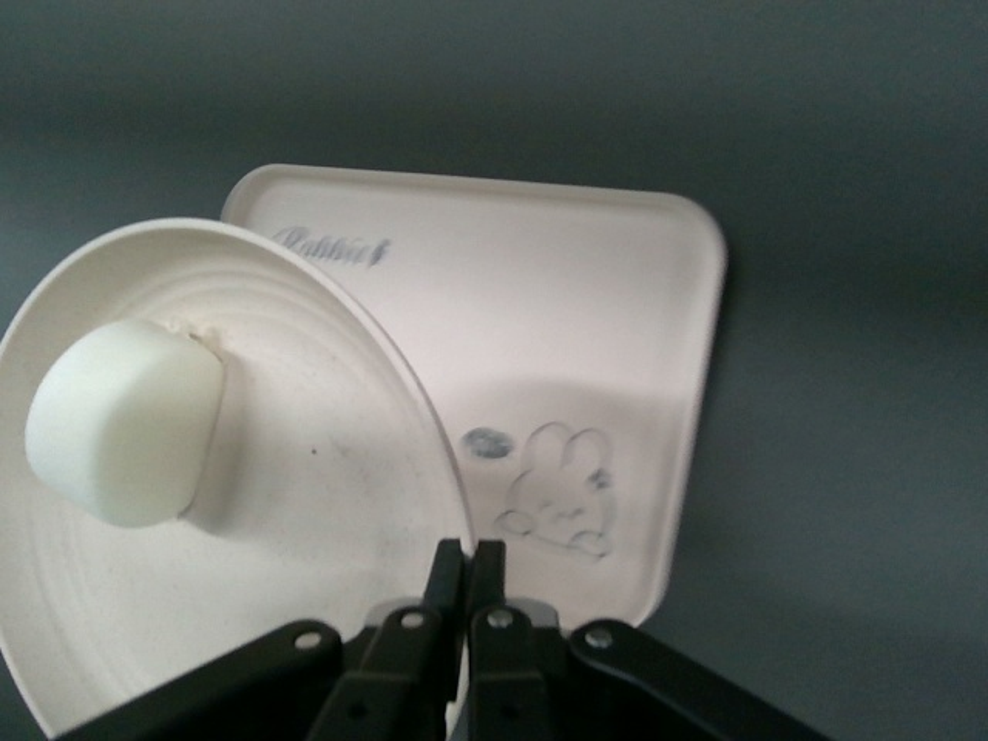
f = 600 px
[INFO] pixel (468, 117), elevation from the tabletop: 0 millimeters.
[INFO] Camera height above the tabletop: 312 millimeters.
